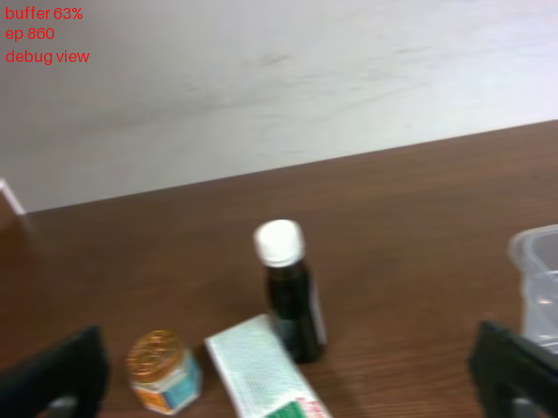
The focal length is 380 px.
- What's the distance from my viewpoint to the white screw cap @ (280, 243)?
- 249 millimeters
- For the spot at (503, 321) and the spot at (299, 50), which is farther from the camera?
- the spot at (299, 50)
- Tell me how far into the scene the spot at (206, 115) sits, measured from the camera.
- 605 millimeters
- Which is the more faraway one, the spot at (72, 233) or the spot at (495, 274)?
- the spot at (72, 233)
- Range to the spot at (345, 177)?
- 559 millimeters
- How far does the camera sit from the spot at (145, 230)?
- 550 millimeters
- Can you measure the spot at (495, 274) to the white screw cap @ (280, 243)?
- 210 millimeters
